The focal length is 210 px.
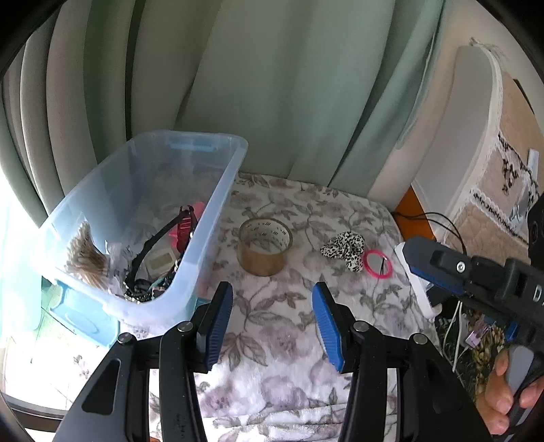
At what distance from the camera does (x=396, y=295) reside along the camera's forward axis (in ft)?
1.115

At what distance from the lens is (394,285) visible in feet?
1.170

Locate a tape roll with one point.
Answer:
(265, 250)

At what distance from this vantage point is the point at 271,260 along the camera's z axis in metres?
0.307

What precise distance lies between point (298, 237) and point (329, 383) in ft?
0.888

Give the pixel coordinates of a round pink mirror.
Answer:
(377,264)

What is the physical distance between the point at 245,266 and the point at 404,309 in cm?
30.9

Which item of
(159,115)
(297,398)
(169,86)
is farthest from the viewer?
(159,115)

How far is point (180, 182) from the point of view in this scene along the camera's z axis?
37.6 centimetres

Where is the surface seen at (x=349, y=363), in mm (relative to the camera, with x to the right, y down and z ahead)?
(29, 48, 61)

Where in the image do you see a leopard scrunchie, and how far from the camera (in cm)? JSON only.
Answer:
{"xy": [345, 250], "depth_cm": 36.4}

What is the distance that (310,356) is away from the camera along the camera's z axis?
25.0 centimetres

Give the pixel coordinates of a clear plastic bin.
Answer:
(218, 190)

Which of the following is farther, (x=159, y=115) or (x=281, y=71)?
(x=159, y=115)

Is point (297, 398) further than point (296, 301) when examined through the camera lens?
No

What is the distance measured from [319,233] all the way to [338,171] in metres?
0.184

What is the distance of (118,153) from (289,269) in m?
0.346

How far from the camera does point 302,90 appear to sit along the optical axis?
339mm

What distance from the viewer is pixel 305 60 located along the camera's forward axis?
28.8cm

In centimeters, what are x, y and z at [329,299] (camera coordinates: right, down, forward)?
(3.0, 3.3, 9.9)

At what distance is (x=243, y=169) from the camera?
50.1 cm
